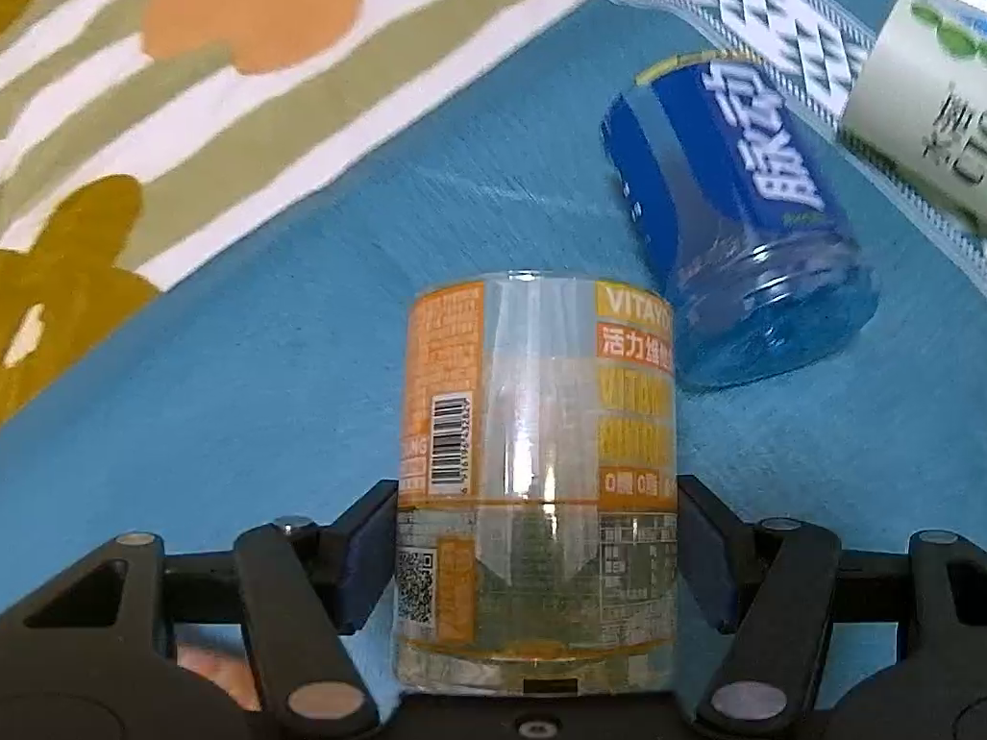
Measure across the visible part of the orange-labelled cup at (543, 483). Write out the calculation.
Physical size ≈ 5.1 cm
Edges: (400, 482), (674, 485)
Size in the image = √((674 − 400)² + (485 − 482)²) = 274 px
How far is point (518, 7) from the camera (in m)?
0.53
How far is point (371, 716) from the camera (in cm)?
6.0
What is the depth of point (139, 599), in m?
0.08
